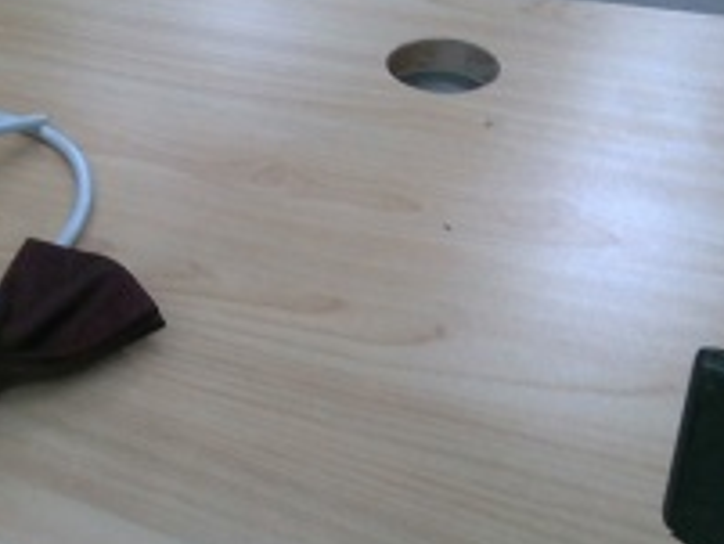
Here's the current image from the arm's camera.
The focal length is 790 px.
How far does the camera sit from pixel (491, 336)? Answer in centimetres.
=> The camera is 24.8 centimetres from pixel (491, 336).
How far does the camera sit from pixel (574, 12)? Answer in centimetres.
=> The camera is 41.1 centimetres from pixel (574, 12).
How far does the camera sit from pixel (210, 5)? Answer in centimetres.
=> The camera is 40.6 centimetres from pixel (210, 5).
